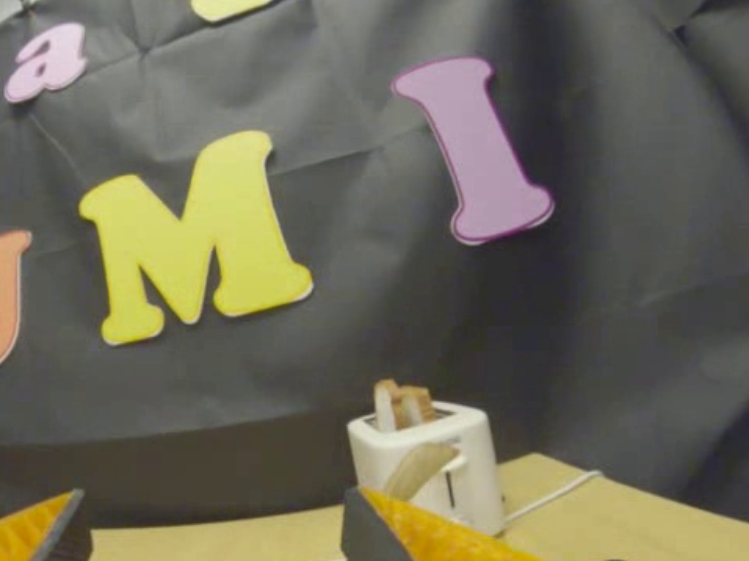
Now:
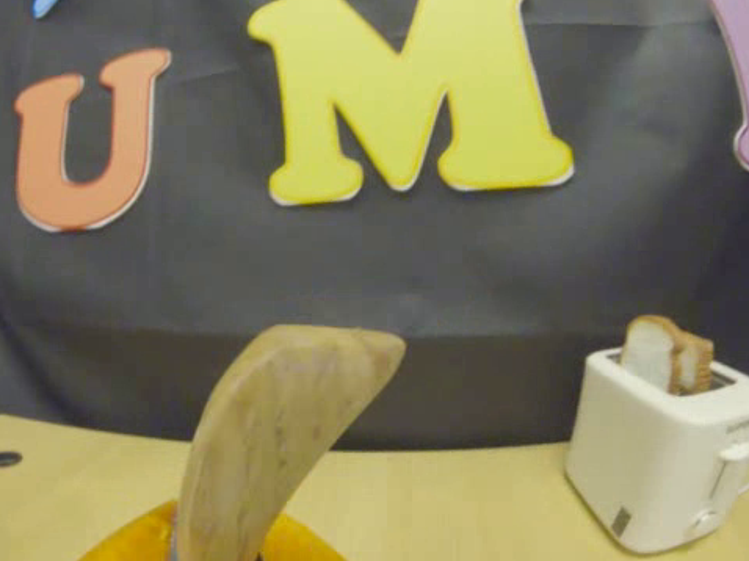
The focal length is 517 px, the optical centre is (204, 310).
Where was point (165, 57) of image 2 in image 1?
[27, 237]
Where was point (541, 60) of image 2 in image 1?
[281, 204]
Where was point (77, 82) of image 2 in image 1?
out of view
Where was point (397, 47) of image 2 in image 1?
[179, 215]
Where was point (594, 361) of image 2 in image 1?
[352, 424]
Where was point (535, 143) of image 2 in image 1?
[280, 272]
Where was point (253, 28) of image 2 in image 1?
[83, 211]
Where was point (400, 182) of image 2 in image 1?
[189, 318]
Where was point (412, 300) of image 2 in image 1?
[210, 400]
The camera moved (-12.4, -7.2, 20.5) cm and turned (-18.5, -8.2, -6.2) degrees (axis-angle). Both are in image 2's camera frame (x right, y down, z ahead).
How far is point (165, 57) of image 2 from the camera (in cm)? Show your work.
Same point in image 1: (27, 237)
Lens distortion: too large to triangulate
Depth by eye ~ 69.9 cm
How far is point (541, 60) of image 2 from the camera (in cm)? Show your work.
Same point in image 1: (281, 204)
Lens distortion: too large to triangulate
Depth by eye ~ 42.5 cm
